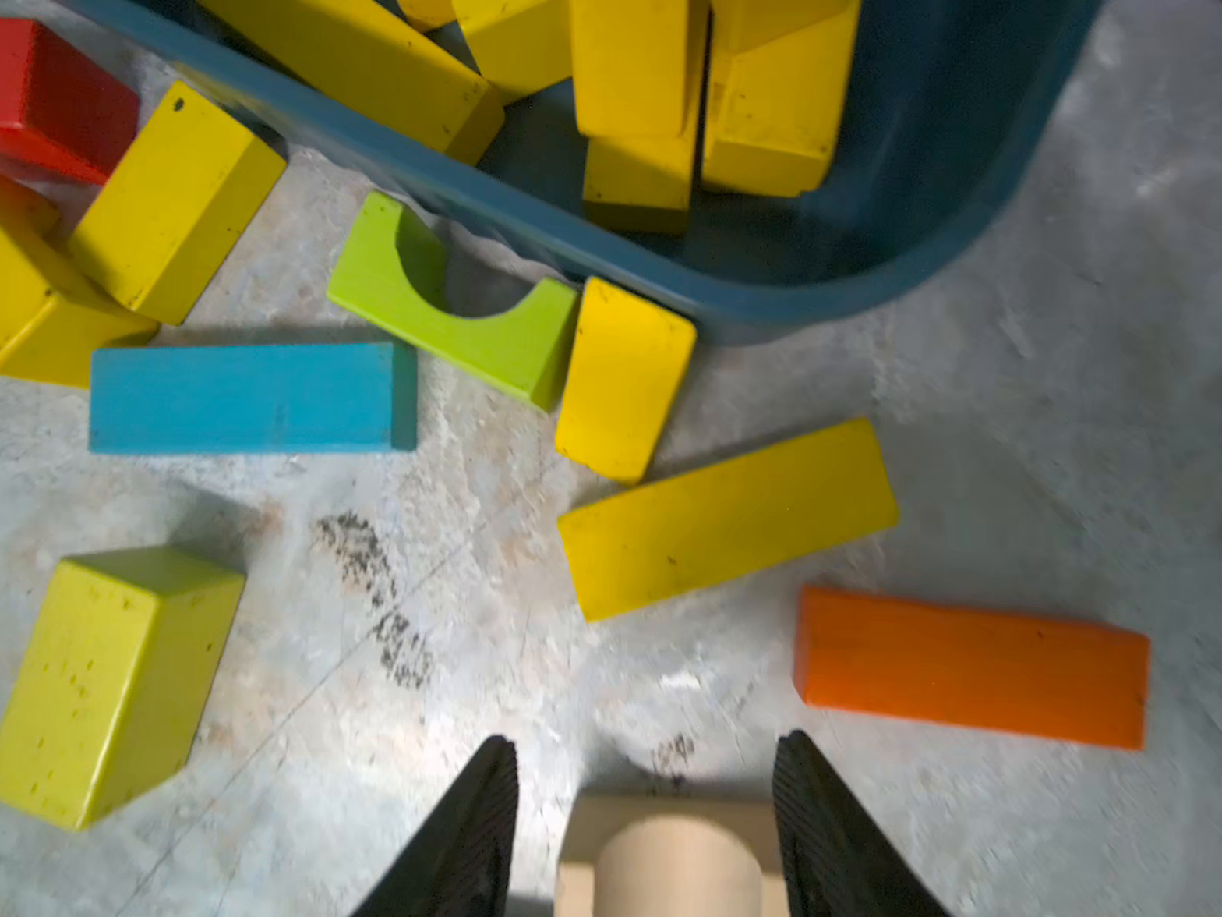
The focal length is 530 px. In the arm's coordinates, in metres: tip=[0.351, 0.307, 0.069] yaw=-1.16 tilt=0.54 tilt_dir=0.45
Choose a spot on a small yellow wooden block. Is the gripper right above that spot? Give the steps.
Small yellow wooden block: pixel (706, 528)
Spot straight below the gripper: (635, 663)
Offset right in the picture ≈ 0.020 m
Offset up in the picture ≈ 0.037 m
Picture right, in the arm's axes = (cos(yaw), sin(yaw)) = (cos(-1.16), sin(-1.16)) = (0.399, -0.917)
Picture up, in the arm's axes = (-sin(yaw), cos(yaw)) = (0.917, 0.399)
Move = offset right × picture right + offset up × picture up = 0.020 × (0.399, -0.917) + 0.037 × (0.917, 0.399) = (0.042, -0.004) m
Target = tip + move = (0.351, 0.307) + (0.042, -0.004) = (0.393, 0.303) m
Length of the move = √(0.042² + (-0.004)²) = 0.042 m
Lined up (within 0.02 m)? 0.042 ≥ 0.02, so no
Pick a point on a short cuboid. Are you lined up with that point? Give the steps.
Short cuboid: pixel (139, 609)
Spot straight below the gripper: (635, 663)
Offset right in the picture ≈ -0.125 m
Offset up in the picture ≈ 0.018 m
Picture right, in the arm's axes = (cos(yaw), sin(yaw)) = (cos(-1.16), sin(-1.16)) = (0.399, -0.917)
Picture up, in the arm's axes = (-sin(yaw), cos(yaw)) = (0.917, 0.399)
Move = offset right × picture right + offset up × picture up = -0.125 × (0.399, -0.917) + 0.018 × (0.917, 0.399) = (-0.033, 0.122) m
Target = tip + move = (0.351, 0.307) + (-0.033, 0.122) = (0.318, 0.429) m
Length of the move = √((-0.033)² + 0.122²) = 0.126 m
Lined up (within 0.02 m)? 0.126 ≥ 0.02, so no
